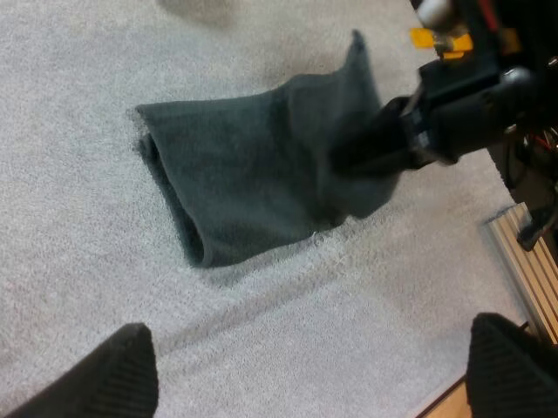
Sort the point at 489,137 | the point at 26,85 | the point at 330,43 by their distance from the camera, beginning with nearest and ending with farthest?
the point at 489,137, the point at 26,85, the point at 330,43

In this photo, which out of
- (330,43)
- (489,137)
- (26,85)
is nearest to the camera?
(489,137)

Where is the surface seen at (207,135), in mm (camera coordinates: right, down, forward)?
(-73, -73, 467)

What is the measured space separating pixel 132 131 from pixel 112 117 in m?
0.018

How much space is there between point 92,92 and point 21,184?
0.321ft

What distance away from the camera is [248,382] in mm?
426

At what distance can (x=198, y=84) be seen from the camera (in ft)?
1.606

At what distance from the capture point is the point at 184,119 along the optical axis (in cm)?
46.0

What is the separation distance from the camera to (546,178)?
1120 millimetres

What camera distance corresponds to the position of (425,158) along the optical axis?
378 mm

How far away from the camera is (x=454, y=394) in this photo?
0.536m

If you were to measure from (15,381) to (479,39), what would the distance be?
0.369 metres

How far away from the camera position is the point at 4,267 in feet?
1.185

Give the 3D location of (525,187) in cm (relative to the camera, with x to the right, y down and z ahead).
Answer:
(46.9, -6.1, 106.9)

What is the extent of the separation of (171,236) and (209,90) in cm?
15.0

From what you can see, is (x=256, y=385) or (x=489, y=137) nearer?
(x=489, y=137)

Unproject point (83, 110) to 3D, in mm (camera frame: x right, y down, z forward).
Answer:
(-164, -86, 424)

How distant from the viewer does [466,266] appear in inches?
23.80

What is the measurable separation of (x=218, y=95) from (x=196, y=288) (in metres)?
0.186

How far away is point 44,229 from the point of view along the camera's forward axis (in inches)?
15.02

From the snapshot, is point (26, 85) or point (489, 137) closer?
point (489, 137)

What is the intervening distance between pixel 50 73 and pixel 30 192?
101 millimetres

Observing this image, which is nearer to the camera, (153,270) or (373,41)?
(153,270)
